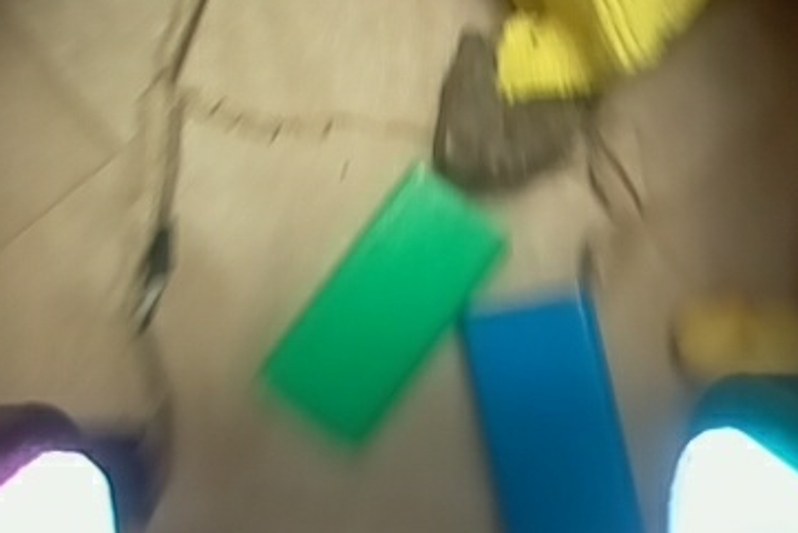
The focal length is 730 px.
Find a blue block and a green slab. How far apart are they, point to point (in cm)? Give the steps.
Blue block: at (542, 388), depth ≈ 16.8 cm
Green slab: at (396, 293), depth ≈ 16.9 cm
Difference across the image ≈ 4.0 cm
Depth difference = 16.9 - 16.8 = 0.1 cm
Distance = √(difference across the image² + depth difference²) = √(4.0² + 0.1²) = 4.0 cm
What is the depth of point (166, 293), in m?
0.180
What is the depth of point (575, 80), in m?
0.152
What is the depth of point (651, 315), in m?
0.180
